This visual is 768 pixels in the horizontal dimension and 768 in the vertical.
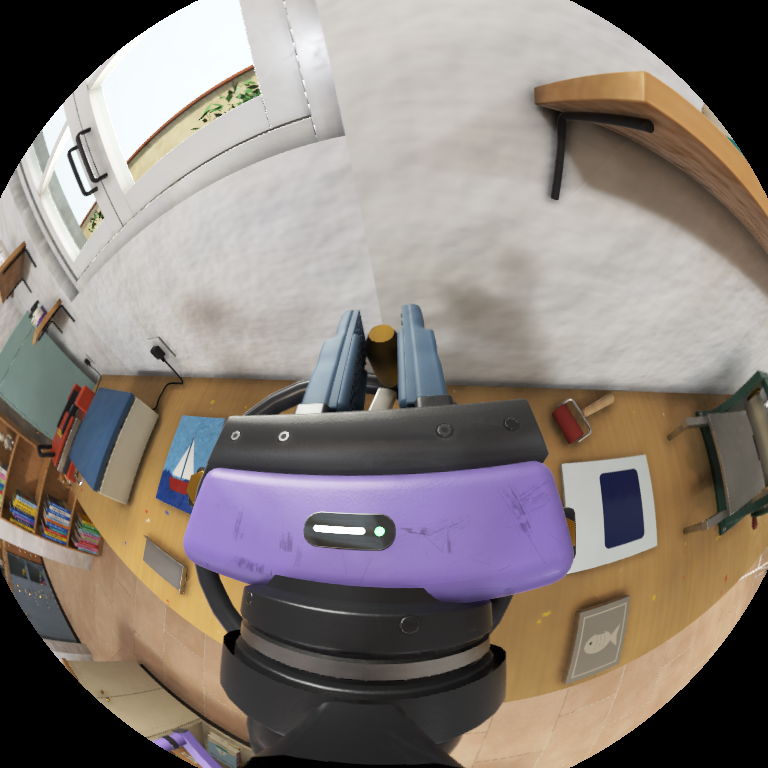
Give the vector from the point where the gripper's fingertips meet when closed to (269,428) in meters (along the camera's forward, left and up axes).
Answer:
(-0.080, 0.033, -0.046)

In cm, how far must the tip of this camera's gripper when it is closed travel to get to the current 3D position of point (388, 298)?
23.0

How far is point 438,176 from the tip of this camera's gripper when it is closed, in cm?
20.5

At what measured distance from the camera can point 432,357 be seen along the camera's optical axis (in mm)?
100

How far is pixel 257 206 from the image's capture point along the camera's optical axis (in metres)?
0.248

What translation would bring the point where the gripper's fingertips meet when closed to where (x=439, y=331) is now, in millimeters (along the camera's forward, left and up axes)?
(251, -89, 51)

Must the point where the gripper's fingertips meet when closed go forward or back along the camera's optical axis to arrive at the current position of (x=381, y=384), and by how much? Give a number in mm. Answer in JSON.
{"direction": "forward", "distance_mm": 20}

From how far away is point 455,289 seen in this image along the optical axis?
0.330 meters

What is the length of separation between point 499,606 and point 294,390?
0.184m

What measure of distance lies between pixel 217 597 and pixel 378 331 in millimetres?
193

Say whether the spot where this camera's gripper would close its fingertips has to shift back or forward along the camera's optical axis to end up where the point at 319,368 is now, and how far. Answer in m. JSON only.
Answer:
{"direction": "back", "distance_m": 0.046}

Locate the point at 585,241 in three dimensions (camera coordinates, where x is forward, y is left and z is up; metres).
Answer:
(0.220, -0.256, 0.181)

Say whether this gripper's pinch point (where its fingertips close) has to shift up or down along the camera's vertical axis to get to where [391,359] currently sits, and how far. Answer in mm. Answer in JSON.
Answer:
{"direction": "down", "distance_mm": 20}

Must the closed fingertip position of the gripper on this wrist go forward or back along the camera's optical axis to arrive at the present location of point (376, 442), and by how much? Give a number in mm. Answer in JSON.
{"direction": "back", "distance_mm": 88}

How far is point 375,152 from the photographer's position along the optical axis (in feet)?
0.629

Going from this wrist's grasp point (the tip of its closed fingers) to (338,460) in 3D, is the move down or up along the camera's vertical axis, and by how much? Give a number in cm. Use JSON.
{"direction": "down", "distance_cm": 5.2}

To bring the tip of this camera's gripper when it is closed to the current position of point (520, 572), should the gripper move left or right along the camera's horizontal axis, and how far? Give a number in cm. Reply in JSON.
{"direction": "right", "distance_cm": 2.6}

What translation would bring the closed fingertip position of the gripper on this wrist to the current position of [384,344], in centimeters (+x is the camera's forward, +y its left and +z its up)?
(-1.8, -0.1, -1.3)

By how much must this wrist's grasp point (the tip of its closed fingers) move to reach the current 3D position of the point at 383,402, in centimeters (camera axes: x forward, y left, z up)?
(1.4, 0.0, -4.5)
